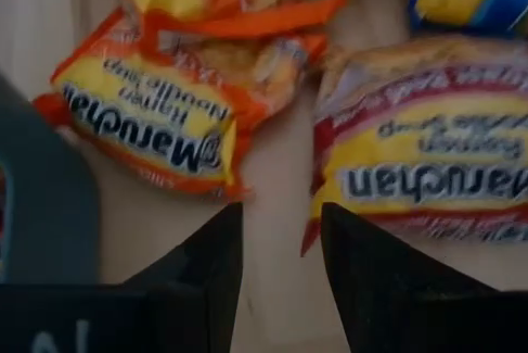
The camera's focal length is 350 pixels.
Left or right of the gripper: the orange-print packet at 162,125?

Left.

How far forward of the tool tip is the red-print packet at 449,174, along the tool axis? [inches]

1.1 inches.

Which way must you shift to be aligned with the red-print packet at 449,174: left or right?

Right.

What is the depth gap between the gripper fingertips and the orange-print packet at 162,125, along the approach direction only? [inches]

2.1 inches.

